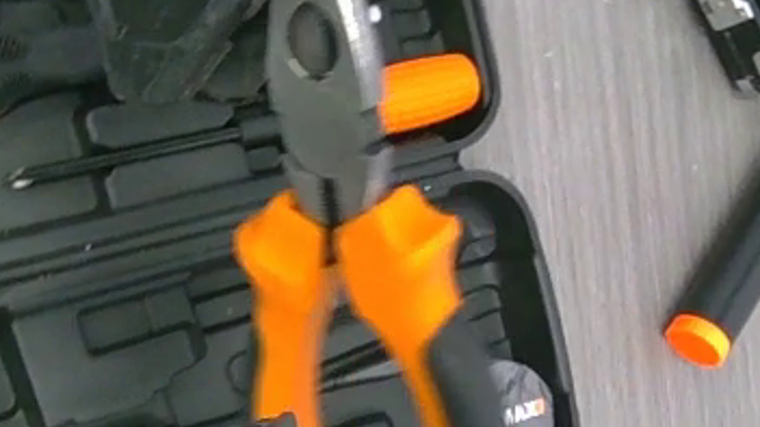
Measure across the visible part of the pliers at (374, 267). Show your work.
Physical span ≈ 3.8 cm
Edges: (254, 295), (458, 248)
Span in the image = √((458 - 254)² + (295 - 248)²) = 209 px
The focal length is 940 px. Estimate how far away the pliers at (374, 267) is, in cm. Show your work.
Depth = focal length · physical span / span in the image = 940 · 3.8 / 209 = 17.1 cm
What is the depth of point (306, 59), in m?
0.155
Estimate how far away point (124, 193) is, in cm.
31.4
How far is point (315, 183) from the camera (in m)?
0.161
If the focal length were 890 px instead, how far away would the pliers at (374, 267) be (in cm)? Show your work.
Depth = focal length · physical span / span in the image = 890 · 3.8 / 209 = 16.2 cm
